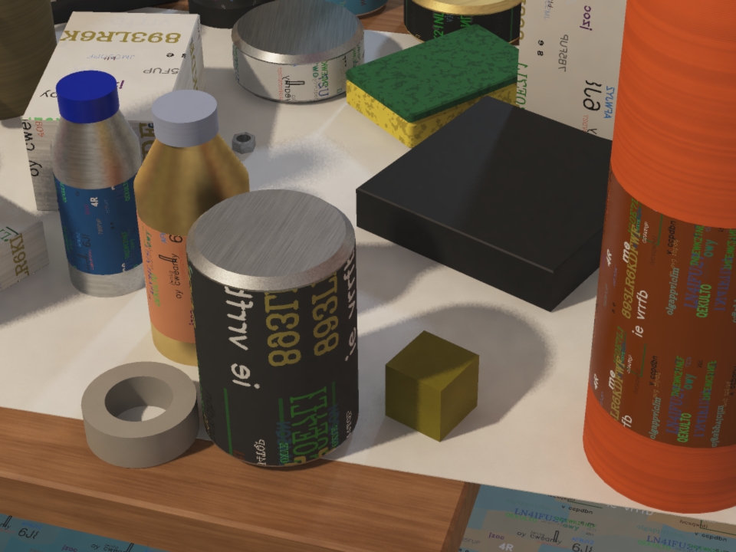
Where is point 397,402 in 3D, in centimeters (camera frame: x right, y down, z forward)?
(1.4, 6.0, 72.3)

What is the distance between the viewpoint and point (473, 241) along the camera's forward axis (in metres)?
0.805

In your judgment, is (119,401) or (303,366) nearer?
(303,366)

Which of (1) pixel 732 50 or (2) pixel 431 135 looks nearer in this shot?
(1) pixel 732 50

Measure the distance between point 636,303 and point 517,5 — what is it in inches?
16.72

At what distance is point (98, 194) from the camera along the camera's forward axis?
770mm

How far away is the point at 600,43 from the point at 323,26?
0.645 ft

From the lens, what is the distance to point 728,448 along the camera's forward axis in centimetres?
65.7

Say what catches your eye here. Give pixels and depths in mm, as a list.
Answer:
- nut (243, 142): 918 mm

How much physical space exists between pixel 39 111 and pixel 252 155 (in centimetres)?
13.7

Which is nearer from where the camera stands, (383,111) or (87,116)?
(87,116)

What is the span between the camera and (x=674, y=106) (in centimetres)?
56.6

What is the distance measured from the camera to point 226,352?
666 millimetres

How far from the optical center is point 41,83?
2.846 ft

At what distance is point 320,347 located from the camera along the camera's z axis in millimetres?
666

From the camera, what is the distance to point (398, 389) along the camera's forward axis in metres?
0.717

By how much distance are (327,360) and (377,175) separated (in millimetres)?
203

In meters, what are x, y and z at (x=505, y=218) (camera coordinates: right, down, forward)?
(0.073, -0.030, 0.817)
